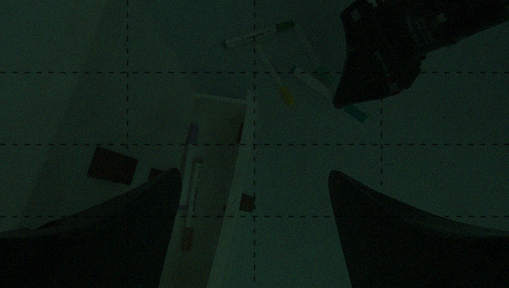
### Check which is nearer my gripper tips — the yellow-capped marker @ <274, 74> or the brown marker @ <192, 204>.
brown marker

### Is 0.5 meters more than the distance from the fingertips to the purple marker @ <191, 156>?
yes

